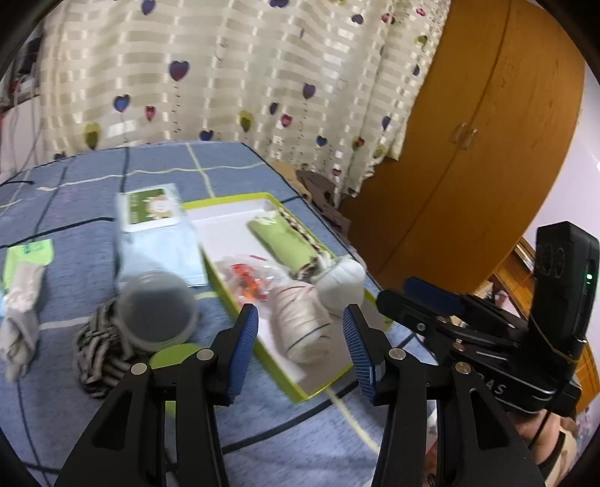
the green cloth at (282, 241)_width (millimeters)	45
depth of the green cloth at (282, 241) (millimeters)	304
